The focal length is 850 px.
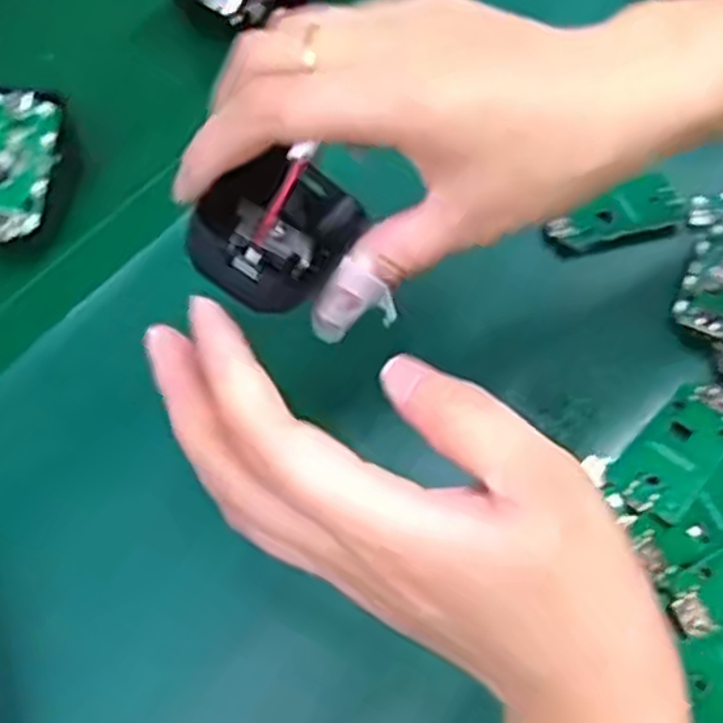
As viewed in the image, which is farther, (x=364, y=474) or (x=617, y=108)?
(x=617, y=108)

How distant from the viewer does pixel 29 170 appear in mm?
388

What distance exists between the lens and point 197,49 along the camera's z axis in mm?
475

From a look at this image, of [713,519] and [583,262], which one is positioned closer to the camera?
[713,519]

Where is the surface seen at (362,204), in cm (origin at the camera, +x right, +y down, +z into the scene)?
(0.1, -5.3, 29.2)

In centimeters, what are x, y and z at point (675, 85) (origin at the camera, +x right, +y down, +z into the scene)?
(8.9, -7.8, 23.5)

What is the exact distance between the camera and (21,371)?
14.94 inches

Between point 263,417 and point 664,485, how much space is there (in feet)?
0.588

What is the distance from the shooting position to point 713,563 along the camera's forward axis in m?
0.303

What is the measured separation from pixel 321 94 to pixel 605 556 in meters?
0.143

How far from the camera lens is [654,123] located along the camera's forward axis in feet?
0.776

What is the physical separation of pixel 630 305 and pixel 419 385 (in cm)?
17.6

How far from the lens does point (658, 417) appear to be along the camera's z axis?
13.06 inches

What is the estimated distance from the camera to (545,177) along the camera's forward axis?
241 mm

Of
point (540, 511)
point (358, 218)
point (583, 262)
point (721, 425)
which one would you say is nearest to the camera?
point (540, 511)

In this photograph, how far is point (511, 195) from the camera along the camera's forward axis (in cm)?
24.3

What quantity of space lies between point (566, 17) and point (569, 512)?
38.4cm

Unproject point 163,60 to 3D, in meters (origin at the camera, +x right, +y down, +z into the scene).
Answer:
(-0.107, -0.163, 0.474)

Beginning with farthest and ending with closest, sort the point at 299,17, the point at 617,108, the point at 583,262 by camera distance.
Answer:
the point at 583,262
the point at 299,17
the point at 617,108

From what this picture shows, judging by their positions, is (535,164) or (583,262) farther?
(583,262)

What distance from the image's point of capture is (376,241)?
261 mm

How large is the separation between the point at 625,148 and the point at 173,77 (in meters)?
0.306

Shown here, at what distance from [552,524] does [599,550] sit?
15mm
